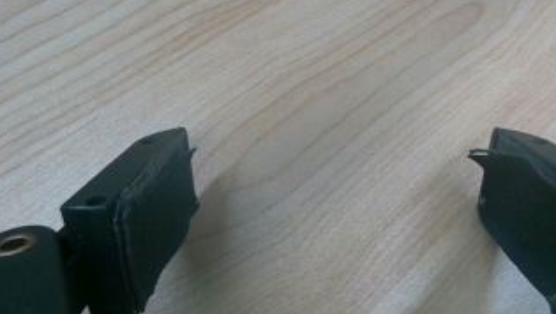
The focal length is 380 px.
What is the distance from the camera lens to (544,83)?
11.8cm

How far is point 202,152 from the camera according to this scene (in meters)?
0.12

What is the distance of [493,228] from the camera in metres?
0.09

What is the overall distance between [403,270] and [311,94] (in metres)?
0.06

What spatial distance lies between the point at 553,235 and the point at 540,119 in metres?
0.06

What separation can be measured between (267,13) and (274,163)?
0.186 ft

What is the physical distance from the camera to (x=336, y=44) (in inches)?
5.03

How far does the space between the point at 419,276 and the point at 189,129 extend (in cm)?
7.7

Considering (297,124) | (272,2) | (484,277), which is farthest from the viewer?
(272,2)

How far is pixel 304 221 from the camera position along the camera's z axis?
0.10 meters

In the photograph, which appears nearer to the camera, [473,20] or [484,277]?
[484,277]

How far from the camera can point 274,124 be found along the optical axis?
0.12 meters

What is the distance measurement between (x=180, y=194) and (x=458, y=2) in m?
0.12

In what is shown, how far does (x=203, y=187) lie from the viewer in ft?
0.36

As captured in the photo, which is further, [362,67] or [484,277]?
[362,67]

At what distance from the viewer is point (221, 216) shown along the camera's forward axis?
4.21 inches

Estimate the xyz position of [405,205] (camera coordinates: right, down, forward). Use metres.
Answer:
(0.036, 0.014, 0.105)

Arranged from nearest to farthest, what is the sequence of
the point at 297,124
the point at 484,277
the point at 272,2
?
the point at 484,277, the point at 297,124, the point at 272,2

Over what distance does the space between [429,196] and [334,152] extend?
0.098 feet

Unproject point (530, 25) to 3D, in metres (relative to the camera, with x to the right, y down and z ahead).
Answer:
(0.089, -0.046, 0.127)

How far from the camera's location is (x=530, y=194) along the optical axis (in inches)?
2.79

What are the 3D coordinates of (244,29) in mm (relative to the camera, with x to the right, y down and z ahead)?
(-11, -44, 132)
